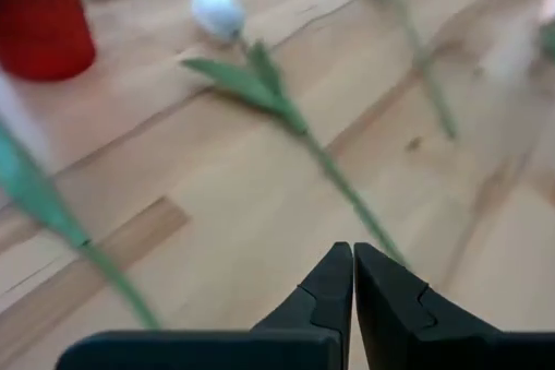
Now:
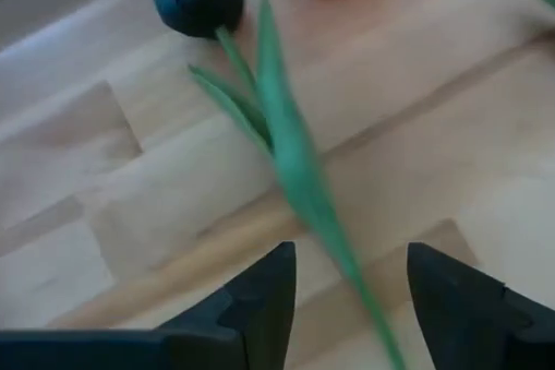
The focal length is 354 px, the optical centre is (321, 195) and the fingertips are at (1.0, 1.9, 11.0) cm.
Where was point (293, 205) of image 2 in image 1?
[26, 210]
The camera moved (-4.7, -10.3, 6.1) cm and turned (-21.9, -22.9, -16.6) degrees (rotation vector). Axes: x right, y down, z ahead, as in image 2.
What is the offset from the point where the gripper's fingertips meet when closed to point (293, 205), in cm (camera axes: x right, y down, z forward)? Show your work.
Match in image 1: (26, 210)
Lens distortion: small
Without the rotation = (26, 210) rotated by (21.9, 22.9, 16.6) degrees = (223, 23)
Parallax in y = 23 − 205 = -182 px
Pixels from centre = 23 − 195 = -172 px
Depth = (focal length × move down − pixels from centre × move ahead) / parallax = (354 × (-10.3) − (-172) × 6.1) / (-182) = (-3646.2 − (-1049.2)) / (-182) = -2597 / (-182) = 14.3 cm
Right of the camera = (x − centre x) × depth / focal length = (293 − 321) × 14.3 / 354 = -1.1 cm
Down from the camera = (y − centre y) × depth / focal length = (205 − 195) × 14.3 / 354 = 0.4 cm
From the fingertips = (right, down, depth) − fingertips = (-1.1, 0.4, 14.3) − (1.0, 1.9, 11.0) = (-2.1, -1.5, 3.3) cm
Between the fingers? no
